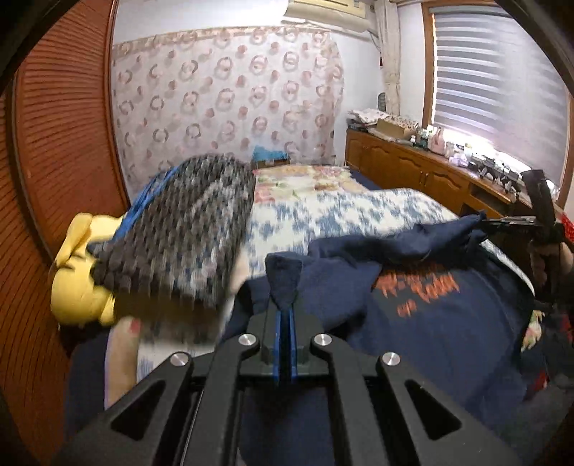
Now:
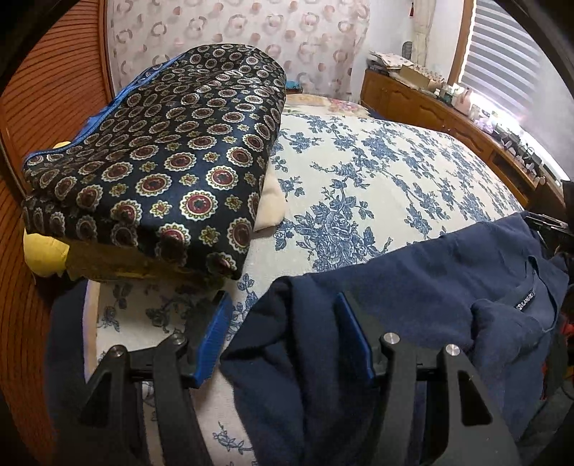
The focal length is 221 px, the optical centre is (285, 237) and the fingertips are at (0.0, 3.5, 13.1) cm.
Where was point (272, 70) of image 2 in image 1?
[243, 176]
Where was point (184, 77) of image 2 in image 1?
[182, 190]
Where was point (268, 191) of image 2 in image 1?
[234, 273]
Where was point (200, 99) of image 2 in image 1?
[195, 213]
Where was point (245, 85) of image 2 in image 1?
[222, 198]
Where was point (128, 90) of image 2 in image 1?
[145, 198]
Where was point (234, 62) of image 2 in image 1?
[216, 173]
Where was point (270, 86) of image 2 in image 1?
[240, 194]
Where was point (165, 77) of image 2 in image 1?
[170, 189]
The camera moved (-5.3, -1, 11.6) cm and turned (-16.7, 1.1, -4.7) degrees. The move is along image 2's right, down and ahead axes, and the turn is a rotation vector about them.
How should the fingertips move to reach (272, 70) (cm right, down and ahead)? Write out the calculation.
In image 1: (243, 176)
Lens distortion: noticeable, but triangulation still works here
Without the rotation = (243, 176) rotated by (16.7, -1.1, 4.7) degrees = (241, 94)
Disparity in x = 241 - 272 = -31 px
Pixels from centre = 241 - 285 = -44 px
Depth = (focal length * move right - pixels from centre * move ahead) / disparity = (221 * (-5.3) - (-44) * 11.6) / (-31) = (-1171.3 - (-510.4)) / (-31) = -660.9 / (-31) = 21.3 cm
Right of the camera: about -1.6 cm
Down from the camera: about -20.5 cm
From the fingertips = (right, down, depth) - fingertips = (-1.6, -20.5, 21.3) - (0.0, 3.5, 13.1) = (-1.6, -24.0, 8.2) cm
Would the fingertips close on that exact spot? no
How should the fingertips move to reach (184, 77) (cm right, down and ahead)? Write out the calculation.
In image 1: (182, 190)
Lens distortion: too large to triangulate
Estimated depth: about 16.8 cm
Right of the camera: about -10.7 cm
Down from the camera: about -16.9 cm
From the fingertips = (right, down, depth) - fingertips = (-10.7, -16.9, 16.8) - (0.0, 3.5, 13.1) = (-10.7, -20.4, 3.7) cm
Would the fingertips close on that exact spot? no
